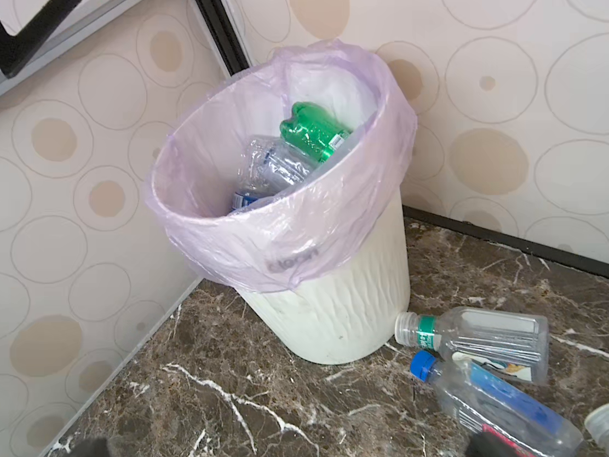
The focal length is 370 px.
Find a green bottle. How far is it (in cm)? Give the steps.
Location: (312, 133)
Edges: (300, 150), (327, 111)
Apparent span = sqrt((327 - 300)^2 + (150 - 111)^2) = 47 px
Physical span: about 6.1 cm
Depth = focal length * physical span / apparent span = 370 * 6.1 / 47 = 48.0 cm
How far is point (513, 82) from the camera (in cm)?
41.8
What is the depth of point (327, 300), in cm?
38.9
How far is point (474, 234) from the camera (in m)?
0.56
